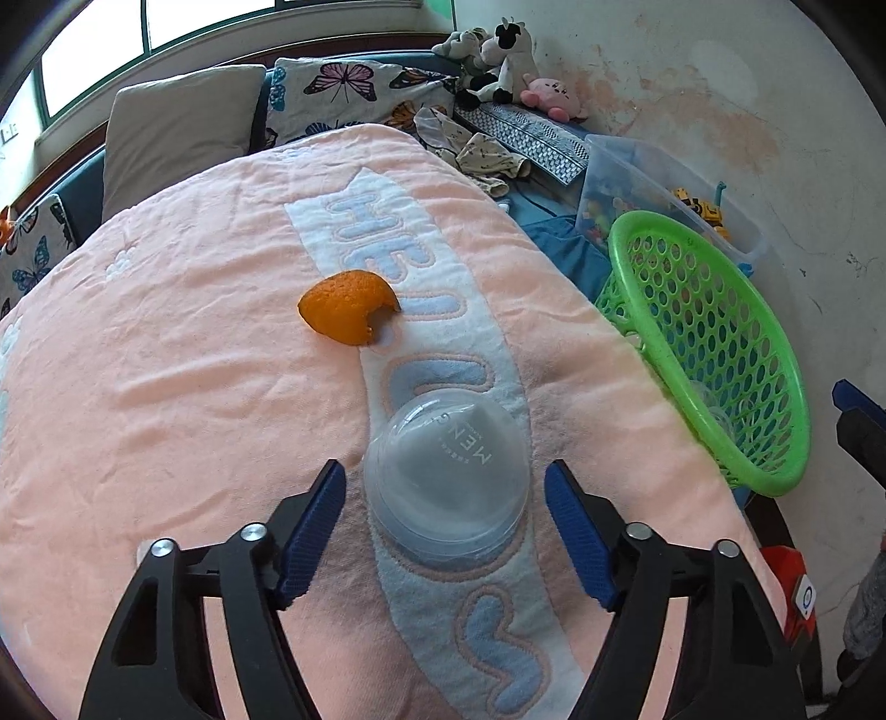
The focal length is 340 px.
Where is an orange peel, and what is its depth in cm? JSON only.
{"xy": [336, 308], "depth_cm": 15.1}
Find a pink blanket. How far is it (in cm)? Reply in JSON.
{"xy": [170, 396], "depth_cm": 13.8}
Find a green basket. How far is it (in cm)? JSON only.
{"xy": [699, 323], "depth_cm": 31.1}
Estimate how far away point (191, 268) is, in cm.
18.6
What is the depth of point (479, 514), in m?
0.128
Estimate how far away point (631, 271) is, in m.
0.179
